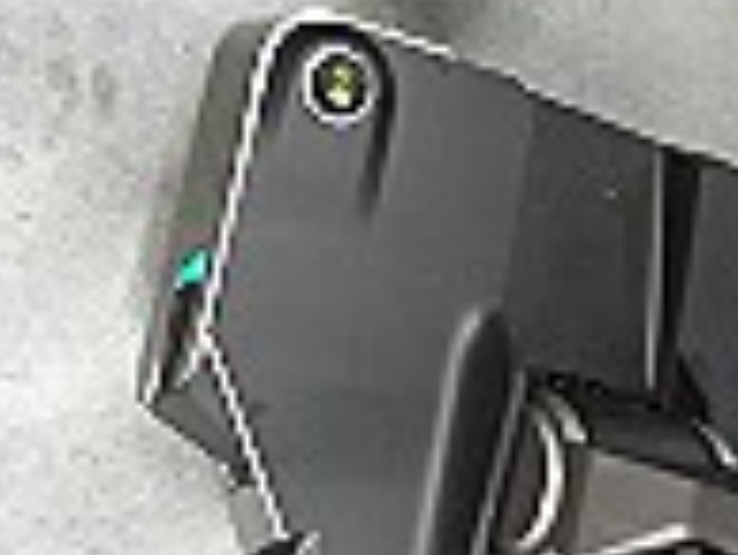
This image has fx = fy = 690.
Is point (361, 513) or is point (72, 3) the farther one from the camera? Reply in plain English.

Point (72, 3), it's more distant.

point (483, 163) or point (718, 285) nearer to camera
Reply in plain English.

The nearer one is point (483, 163).

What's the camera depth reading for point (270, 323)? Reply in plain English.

The depth is 48.3 centimeters.

